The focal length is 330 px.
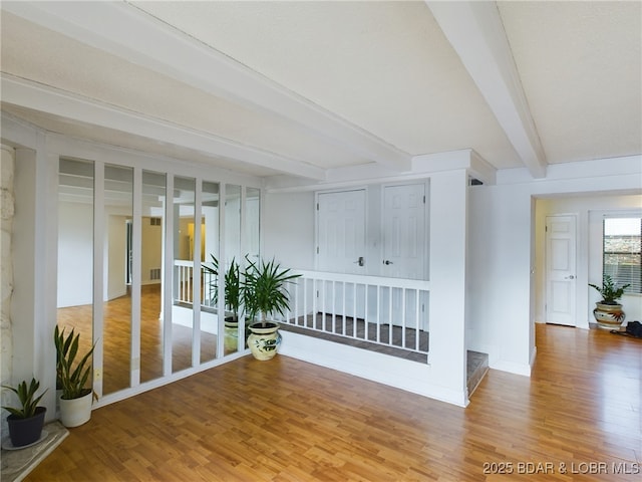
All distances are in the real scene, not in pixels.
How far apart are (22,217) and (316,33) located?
8.75ft

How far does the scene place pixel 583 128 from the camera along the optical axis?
2430 mm

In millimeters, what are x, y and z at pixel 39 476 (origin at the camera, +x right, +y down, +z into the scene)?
(-1775, 1484, 2070)

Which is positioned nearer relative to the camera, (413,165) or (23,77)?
(23,77)

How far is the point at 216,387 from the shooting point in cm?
337

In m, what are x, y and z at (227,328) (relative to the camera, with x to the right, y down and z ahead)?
(-1.20, 1.12, 4.20)

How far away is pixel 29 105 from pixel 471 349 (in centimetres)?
468

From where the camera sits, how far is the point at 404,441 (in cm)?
247

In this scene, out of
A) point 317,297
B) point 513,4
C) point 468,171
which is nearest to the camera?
point 513,4

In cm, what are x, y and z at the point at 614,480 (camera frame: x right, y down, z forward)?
(186, 151, 208)

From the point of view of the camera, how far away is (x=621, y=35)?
4.36ft

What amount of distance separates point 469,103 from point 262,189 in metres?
3.14

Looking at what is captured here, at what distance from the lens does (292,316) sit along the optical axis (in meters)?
4.94

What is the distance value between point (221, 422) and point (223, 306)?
1.52 meters

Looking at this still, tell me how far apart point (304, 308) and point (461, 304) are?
2.19 metres

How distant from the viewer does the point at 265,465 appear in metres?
2.21

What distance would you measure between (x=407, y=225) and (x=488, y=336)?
1.69 m

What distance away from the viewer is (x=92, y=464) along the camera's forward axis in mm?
2191

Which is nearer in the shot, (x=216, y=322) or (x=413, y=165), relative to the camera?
(x=413, y=165)

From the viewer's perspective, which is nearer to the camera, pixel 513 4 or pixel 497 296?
pixel 513 4

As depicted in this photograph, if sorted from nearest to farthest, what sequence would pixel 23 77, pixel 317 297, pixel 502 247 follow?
pixel 23 77 < pixel 502 247 < pixel 317 297

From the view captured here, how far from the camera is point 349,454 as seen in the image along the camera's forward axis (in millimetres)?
2314

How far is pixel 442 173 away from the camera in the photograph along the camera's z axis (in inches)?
126
